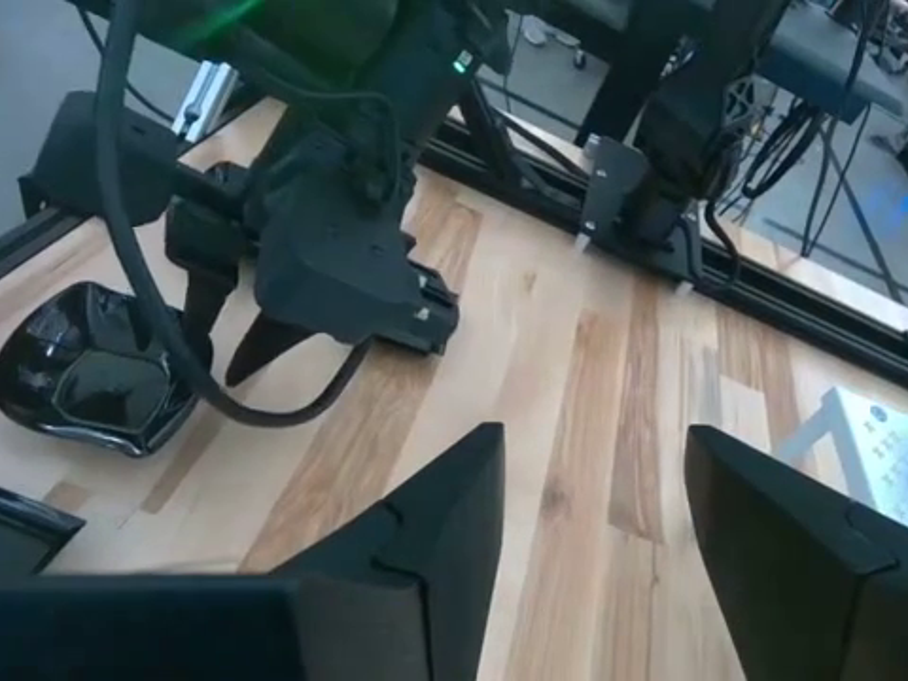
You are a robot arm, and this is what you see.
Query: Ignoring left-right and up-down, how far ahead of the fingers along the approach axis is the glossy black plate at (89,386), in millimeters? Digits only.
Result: 170
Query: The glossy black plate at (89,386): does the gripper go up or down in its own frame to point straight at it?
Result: down
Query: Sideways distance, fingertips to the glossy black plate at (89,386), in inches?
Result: 8.9 to the left
